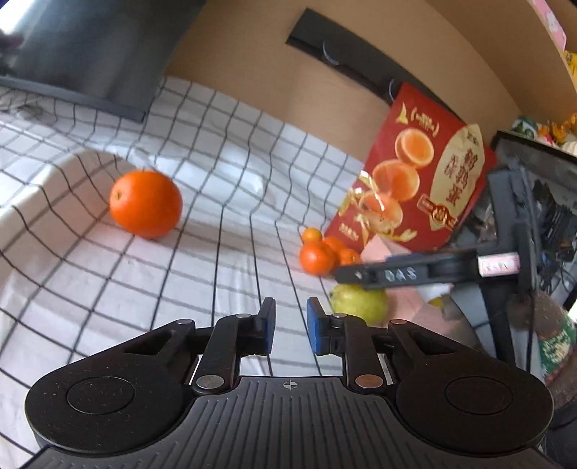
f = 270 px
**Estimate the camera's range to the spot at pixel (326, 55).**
Around 0.399 m.

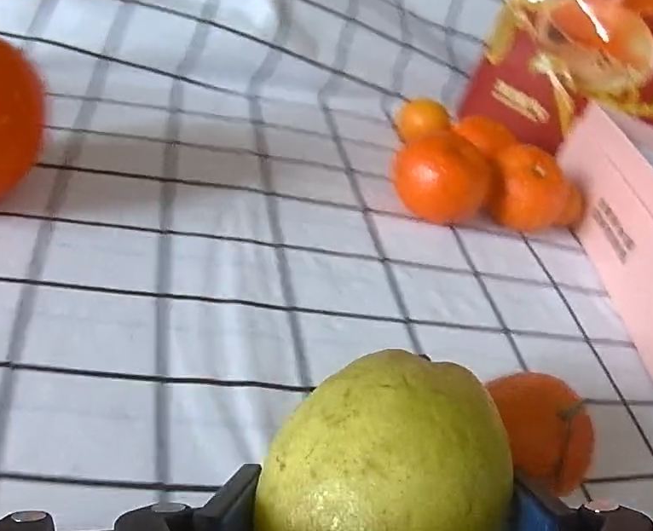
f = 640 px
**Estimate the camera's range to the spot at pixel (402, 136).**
Around 0.387 m.

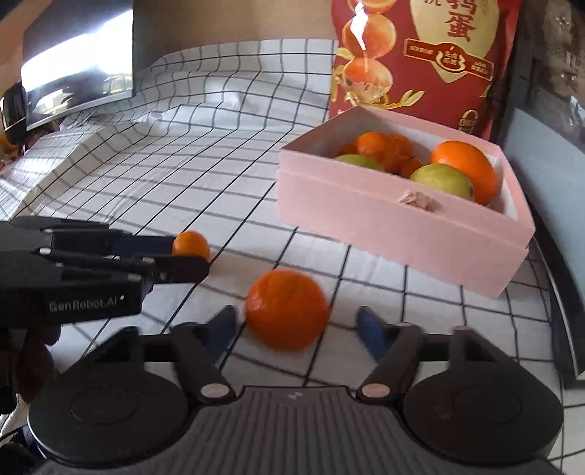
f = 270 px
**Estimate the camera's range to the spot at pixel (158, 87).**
Around 0.472 m.

